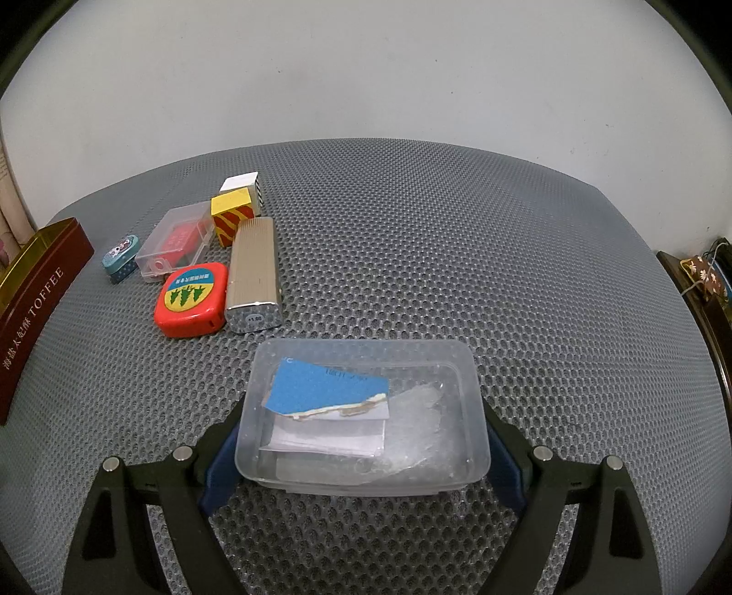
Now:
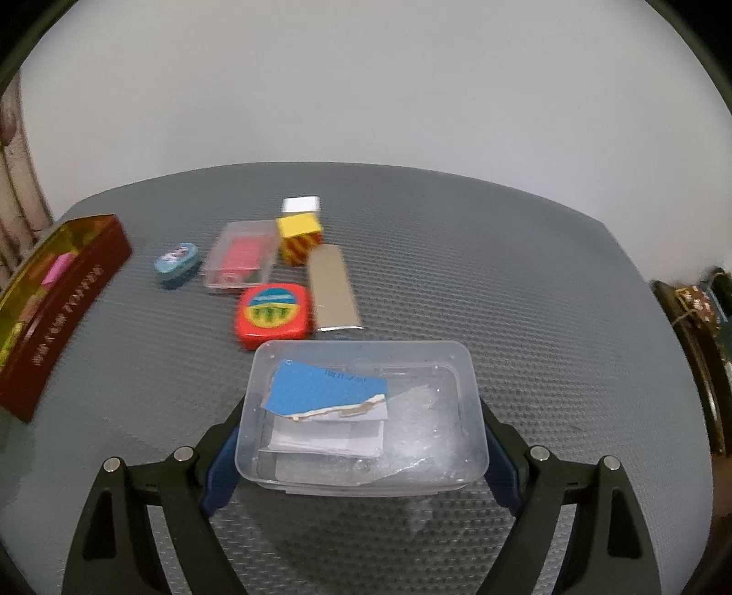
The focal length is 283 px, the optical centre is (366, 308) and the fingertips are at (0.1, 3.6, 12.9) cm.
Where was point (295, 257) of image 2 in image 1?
[226, 236]
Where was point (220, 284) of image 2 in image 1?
[153, 272]
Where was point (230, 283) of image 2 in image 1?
[160, 269]
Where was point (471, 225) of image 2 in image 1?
[451, 192]
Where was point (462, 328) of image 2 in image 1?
[447, 306]
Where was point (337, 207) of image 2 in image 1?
[289, 183]
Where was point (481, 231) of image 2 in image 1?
[463, 198]
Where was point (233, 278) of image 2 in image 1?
[161, 263]
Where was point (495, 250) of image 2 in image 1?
[482, 219]
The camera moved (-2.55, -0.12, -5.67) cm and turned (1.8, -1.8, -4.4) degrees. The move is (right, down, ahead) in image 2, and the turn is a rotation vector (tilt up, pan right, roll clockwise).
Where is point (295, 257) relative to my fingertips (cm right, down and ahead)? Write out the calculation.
In image 1: (226, 236)
Lens distortion: too large to triangulate
Depth by eye ≈ 24.4 cm
Right of the camera ≈ -6.3 cm
Down from the camera ≈ -4.5 cm
From the fingertips = (right, down, depth) - fingertips = (-6.3, -4.5, 24.4) - (0.1, 3.6, 12.9) = (-6.4, -8.1, 11.5) cm
Would the fingertips close on that exact spot? no
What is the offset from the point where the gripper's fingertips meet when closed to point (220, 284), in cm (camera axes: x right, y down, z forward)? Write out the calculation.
In image 1: (153, 272)
Lens distortion: too large to triangulate
Depth by eye ≈ 21.8 cm
Right of the camera ≈ -12.5 cm
Down from the camera ≈ -2.1 cm
From the fingertips = (right, down, depth) - fingertips = (-12.5, -2.1, 21.8) - (0.1, 3.6, 12.9) = (-12.6, -5.7, 8.9) cm
Would the fingertips close on that exact spot? no
